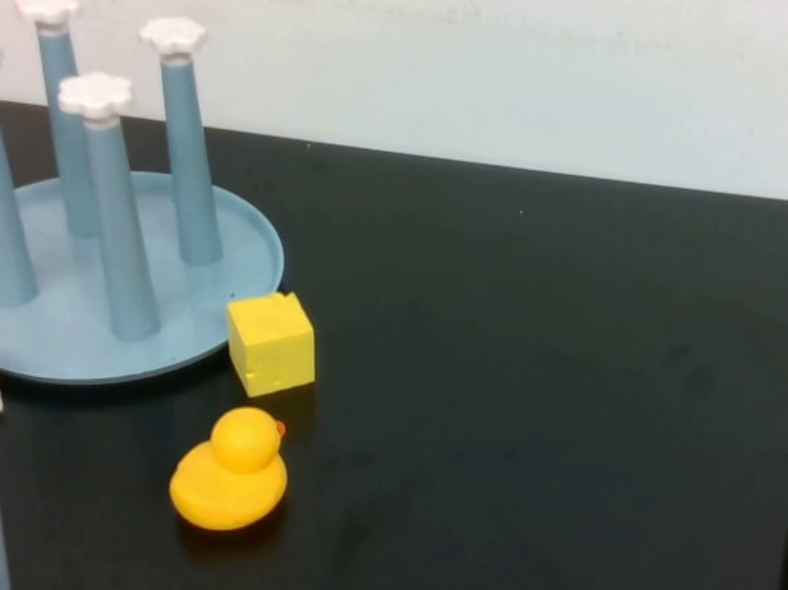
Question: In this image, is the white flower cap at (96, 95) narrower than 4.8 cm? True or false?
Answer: True.

